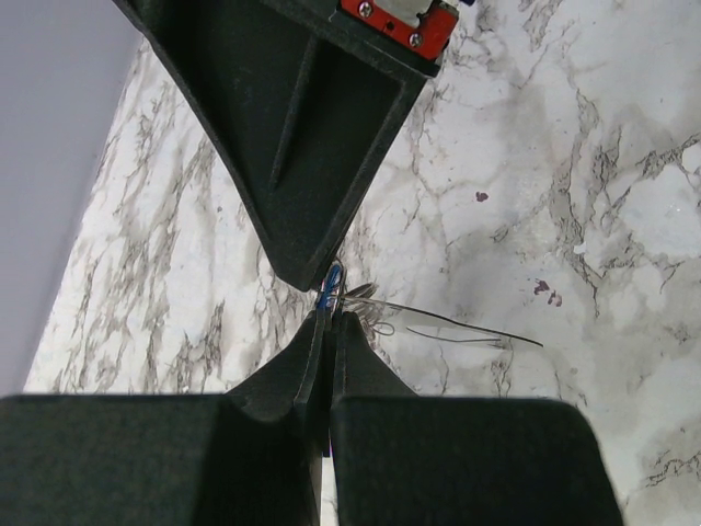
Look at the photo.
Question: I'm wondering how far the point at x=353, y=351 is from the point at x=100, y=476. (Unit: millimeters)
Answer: 78 millimeters

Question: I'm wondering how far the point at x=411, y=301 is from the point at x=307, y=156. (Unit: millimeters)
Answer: 218 millimeters

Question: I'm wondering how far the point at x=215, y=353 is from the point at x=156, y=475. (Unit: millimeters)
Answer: 394 millimeters

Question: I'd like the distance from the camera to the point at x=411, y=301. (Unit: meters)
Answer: 0.317 meters

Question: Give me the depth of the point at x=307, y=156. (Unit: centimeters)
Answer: 11.3 centimeters

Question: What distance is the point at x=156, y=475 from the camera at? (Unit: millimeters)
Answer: 31 millimeters

